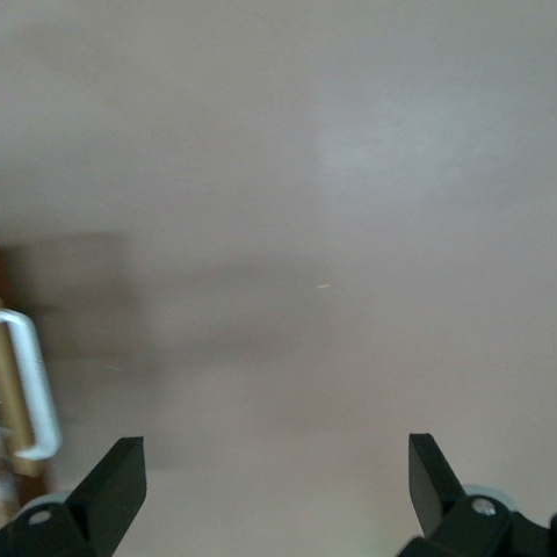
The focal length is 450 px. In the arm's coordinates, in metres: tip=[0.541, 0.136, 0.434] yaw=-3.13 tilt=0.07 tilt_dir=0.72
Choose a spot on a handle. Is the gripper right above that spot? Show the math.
Handle: at (34, 382)
Where the gripper would land: (314, 270)
Error right in the image ≈ -0.302 m
Error up in the image ≈ -0.100 m
Image right, in the arm's axes = (cos(yaw), sin(yaw)) = (cos(-3.13), sin(-3.13)) = (-1.000, -0.012)
Image up, in the arm's axes = (-sin(yaw), cos(yaw)) = (0.012, -1.000)
Move = error right × image right + error up × image up = -0.302 × (-1.000, -0.012) + (-0.100) × (0.012, -1.000) = (0.301, 0.104) m
Target = tip + move = (0.541, 0.136) + (0.301, 0.104) = (0.842, 0.240) m
Length of the move = √(0.301² + 0.104²) = 0.318 m
Lined up (within 0.02 m)? 0.318 ≥ 0.02, so no
